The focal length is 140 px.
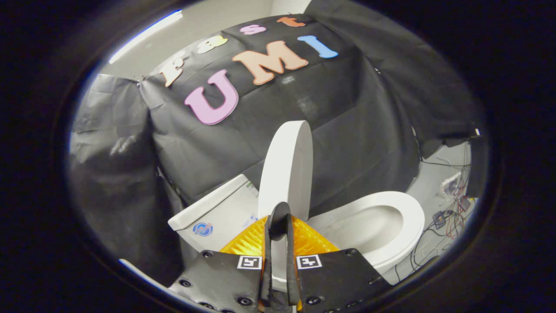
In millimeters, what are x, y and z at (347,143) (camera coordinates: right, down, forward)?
(321, -104, 636)

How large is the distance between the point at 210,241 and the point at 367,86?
1.017 metres

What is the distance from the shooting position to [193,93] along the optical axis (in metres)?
0.598

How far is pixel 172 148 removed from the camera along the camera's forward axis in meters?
0.641

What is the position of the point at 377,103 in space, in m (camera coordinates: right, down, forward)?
(0.547, -0.384, 0.604)

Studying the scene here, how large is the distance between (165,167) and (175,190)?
0.571 ft

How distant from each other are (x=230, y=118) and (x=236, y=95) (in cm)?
13.6

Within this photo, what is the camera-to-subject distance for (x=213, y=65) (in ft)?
1.822

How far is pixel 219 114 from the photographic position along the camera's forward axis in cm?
63.4

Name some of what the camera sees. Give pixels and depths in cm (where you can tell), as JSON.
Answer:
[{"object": "bowl", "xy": [369, 230]}, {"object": "open seat", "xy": [391, 226]}, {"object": "round sticker", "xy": [203, 229], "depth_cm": 23.6}, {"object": "tank", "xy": [217, 213], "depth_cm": 28.9}, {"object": "floor", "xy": [434, 178]}, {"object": "toilet lid", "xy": [286, 167]}]

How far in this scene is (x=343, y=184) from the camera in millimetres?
654

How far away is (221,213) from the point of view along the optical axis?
299mm

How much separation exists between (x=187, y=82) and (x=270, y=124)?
62.4 cm

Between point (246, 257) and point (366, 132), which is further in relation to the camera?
point (366, 132)

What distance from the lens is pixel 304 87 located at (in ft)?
1.965

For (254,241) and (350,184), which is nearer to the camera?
(254,241)

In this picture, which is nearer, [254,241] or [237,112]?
[254,241]

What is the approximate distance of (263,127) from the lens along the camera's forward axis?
2.093ft
